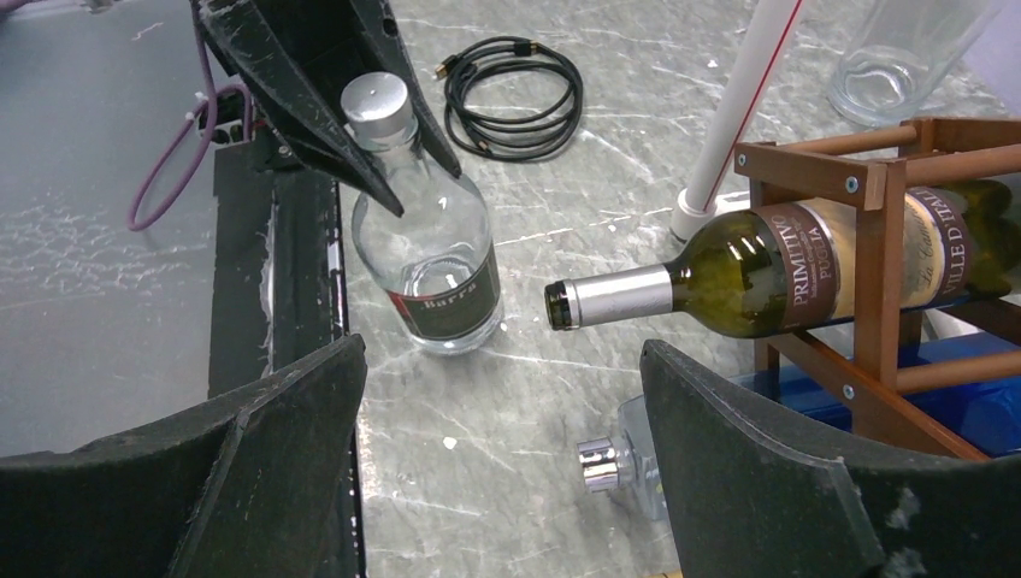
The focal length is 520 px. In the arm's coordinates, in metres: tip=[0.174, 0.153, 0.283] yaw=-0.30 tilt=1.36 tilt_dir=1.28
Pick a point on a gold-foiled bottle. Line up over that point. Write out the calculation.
Gold-foiled bottle: at (756, 277)
Spot straight below the gripper: (528, 486)
Error right in the picture ≈ 0.126 m
Error up in the picture ≈ 0.080 m
Picture right, in the arm's axes = (cos(yaw), sin(yaw)) = (cos(-0.30), sin(-0.30)) = (0.955, -0.296)
Picture up, in the arm's axes = (-sin(yaw), cos(yaw)) = (0.296, 0.955)
Move = error right × picture right + error up × picture up = 0.126 × (0.955, -0.296) + 0.080 × (0.296, 0.955) = (0.144, 0.039) m
Goal = tip + move = (0.174, 0.153) + (0.144, 0.039) = (0.318, 0.192) m
Length of the move = √(0.144² + 0.039²) = 0.149 m
Already lined up (within 0.02 m)? 0.149 ≥ 0.02, so no
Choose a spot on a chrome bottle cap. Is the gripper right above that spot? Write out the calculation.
Chrome bottle cap: at (597, 452)
Spot straight below the gripper: (528, 486)
Error right in the picture ≈ 0.045 m
Error up in the picture ≈ 0.010 m
Picture right, in the arm's axes = (cos(yaw), sin(yaw)) = (cos(-0.30), sin(-0.30)) = (0.955, -0.296)
Picture up, in the arm's axes = (-sin(yaw), cos(yaw)) = (0.296, 0.955)
Move = error right × picture right + error up × picture up = 0.045 × (0.955, -0.296) + 0.010 × (0.296, 0.955) = (0.046, -0.004) m
Goal = tip + move = (0.174, 0.153) + (0.046, -0.004) = (0.220, 0.149) m
Length of the move = √(0.046² + (-0.004)²) = 0.046 m
Lined up (within 0.02 m)? 0.046 ≥ 0.02, so no
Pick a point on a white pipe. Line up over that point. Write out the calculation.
White pipe: at (735, 107)
Spot straight below the gripper: (528, 486)
Error right in the picture ≈ 0.143 m
Error up in the picture ≈ 0.213 m
Picture right, in the arm's axes = (cos(yaw), sin(yaw)) = (cos(-0.30), sin(-0.30)) = (0.955, -0.296)
Picture up, in the arm's axes = (-sin(yaw), cos(yaw)) = (0.296, 0.955)
Move = error right × picture right + error up × picture up = 0.143 × (0.955, -0.296) + 0.213 × (0.296, 0.955) = (0.200, 0.161) m
Goal = tip + move = (0.174, 0.153) + (0.200, 0.161) = (0.374, 0.314) m
Length of the move = √(0.200² + 0.161²) = 0.257 m
Already lined up (within 0.02 m)? 0.257 ≥ 0.02, so no
